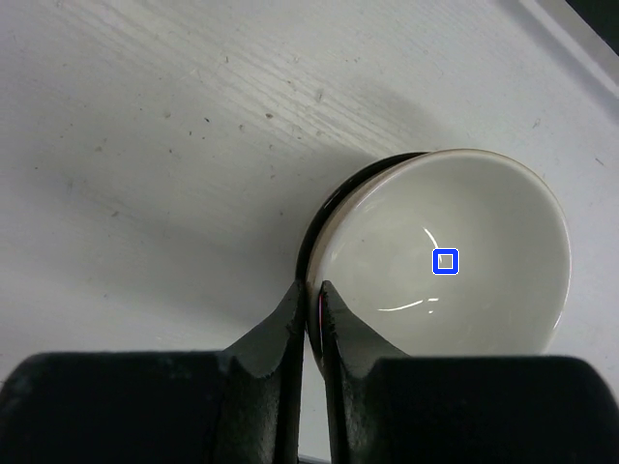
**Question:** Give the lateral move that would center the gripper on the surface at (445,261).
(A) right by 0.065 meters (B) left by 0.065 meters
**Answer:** A

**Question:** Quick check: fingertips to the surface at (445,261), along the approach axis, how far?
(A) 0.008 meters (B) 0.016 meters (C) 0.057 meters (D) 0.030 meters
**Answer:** D

